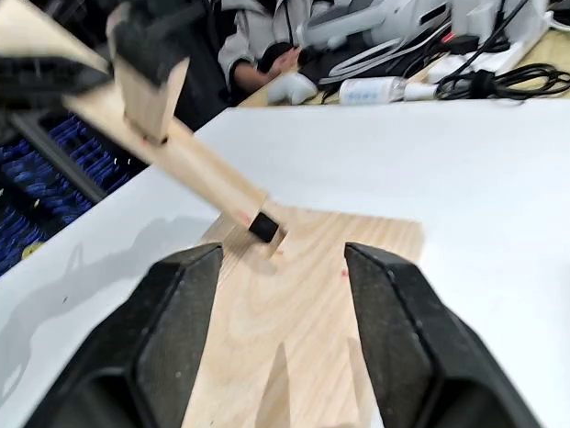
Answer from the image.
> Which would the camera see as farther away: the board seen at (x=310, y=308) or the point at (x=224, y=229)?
the point at (x=224, y=229)
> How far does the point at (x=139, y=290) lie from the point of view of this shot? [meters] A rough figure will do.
~0.06 m
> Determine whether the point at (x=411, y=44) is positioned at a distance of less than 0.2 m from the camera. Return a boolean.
false
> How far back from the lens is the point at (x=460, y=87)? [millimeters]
~371 mm
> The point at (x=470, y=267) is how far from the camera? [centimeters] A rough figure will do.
~20 cm
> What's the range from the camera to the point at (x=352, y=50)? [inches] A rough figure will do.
~22 in
